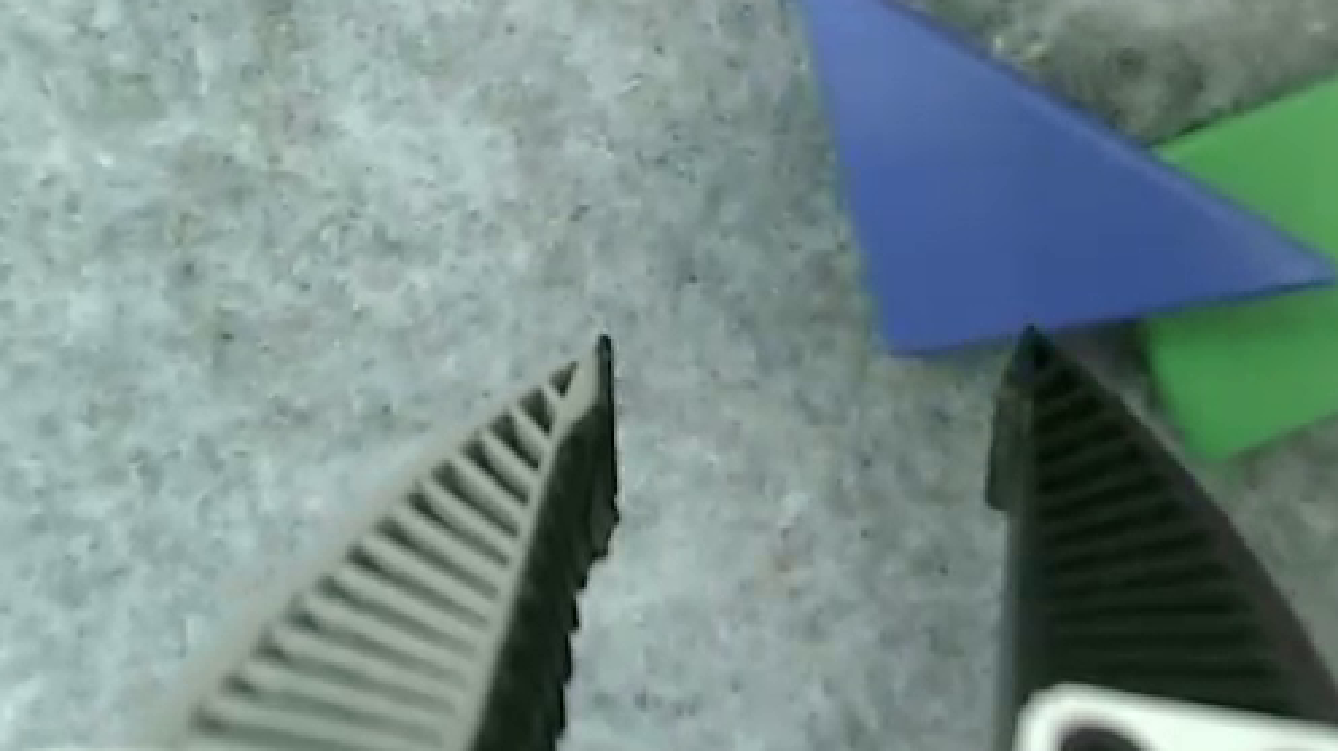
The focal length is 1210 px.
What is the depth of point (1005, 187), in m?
0.132
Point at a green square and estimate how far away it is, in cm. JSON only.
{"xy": [1325, 162], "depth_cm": 13.6}
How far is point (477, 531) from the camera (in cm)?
9.6
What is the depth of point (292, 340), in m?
0.151
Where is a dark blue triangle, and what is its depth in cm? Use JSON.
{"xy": [1008, 216], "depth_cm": 13.2}
